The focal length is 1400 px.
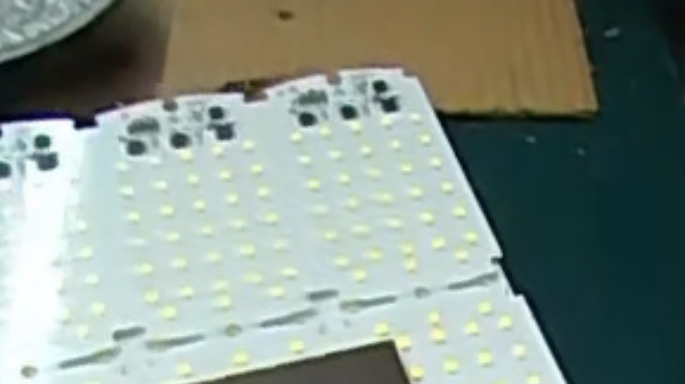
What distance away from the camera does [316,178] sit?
0.392 meters

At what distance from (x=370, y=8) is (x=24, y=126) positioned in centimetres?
17.9

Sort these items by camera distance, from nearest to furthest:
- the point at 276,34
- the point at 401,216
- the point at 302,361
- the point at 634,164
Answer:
1. the point at 302,361
2. the point at 401,216
3. the point at 634,164
4. the point at 276,34

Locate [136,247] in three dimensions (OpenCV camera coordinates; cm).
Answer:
(-5.4, 1.5, 37.3)

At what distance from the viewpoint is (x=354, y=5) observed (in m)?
0.540

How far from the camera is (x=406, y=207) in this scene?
0.384m

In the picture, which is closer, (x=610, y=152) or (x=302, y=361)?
(x=302, y=361)

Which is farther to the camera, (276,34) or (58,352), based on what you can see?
(276,34)

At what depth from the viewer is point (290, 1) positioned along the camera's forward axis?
538mm

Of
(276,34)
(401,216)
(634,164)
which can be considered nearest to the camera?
(401,216)

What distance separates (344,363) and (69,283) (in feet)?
0.253

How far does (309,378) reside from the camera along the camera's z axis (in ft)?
1.096

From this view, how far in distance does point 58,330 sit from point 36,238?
0.098 feet

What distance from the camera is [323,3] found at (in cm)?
53.8

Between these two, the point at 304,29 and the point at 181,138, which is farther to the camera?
the point at 304,29

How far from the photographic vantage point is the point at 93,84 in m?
0.509

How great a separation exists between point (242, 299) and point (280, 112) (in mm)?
71

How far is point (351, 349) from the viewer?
34.1 cm

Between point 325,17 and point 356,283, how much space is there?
0.191 m

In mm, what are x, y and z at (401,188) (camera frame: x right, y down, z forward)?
(17, -1, 390)

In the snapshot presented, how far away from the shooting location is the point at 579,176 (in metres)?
0.462

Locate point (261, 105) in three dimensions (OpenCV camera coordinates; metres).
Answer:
(-0.024, -0.025, 0.412)

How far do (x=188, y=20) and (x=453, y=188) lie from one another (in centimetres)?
17.3
